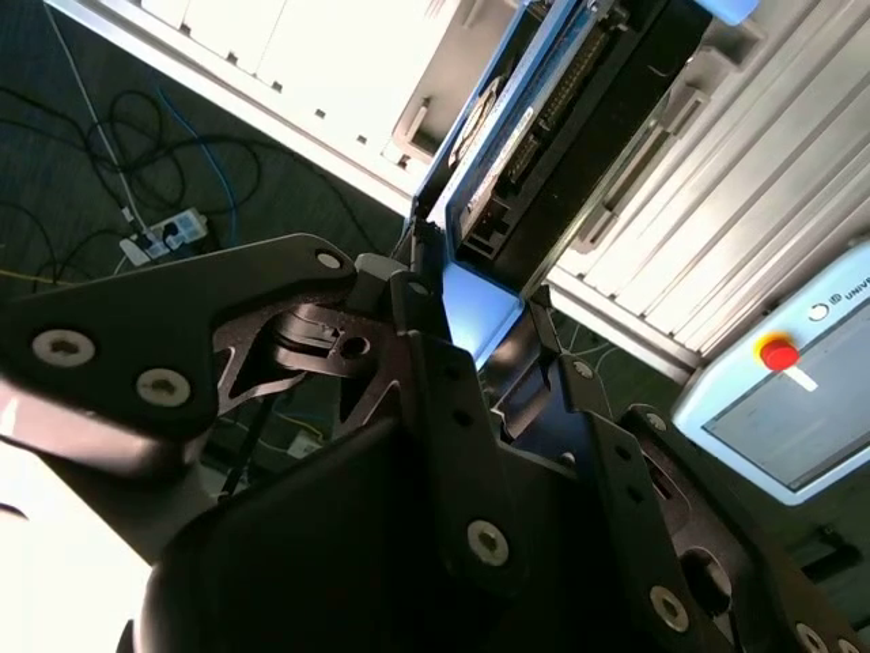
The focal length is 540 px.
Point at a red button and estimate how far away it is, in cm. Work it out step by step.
Pixel: (780, 354)
Edges: (768, 367), (791, 344)
Apparent size = √((791 - 768)² + (367 - 344)²) = 33 px
True size ≈ 2.8 cm
Depth = focal length × true size / apparent size = 540 × 2.8 / 33 = 45.8 cm
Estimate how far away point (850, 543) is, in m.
1.74
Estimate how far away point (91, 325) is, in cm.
7.0
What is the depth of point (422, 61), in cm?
42.7
